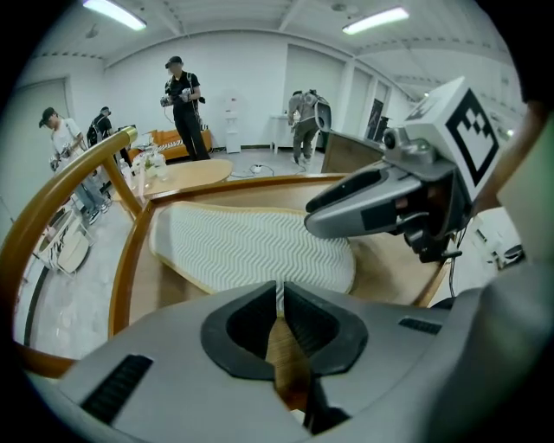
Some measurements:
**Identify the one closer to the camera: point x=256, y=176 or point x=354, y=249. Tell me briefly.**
Point x=354, y=249, it seems.

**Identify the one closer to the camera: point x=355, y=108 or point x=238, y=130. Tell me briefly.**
Point x=238, y=130, it seems.

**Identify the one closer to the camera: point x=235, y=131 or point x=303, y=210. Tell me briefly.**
Point x=303, y=210, it seems.

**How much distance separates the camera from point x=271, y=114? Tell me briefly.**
It's 2.43 m away.

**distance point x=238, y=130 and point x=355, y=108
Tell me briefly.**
About 3.28 m.

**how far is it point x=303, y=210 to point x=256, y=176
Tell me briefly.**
1.71 m or so.

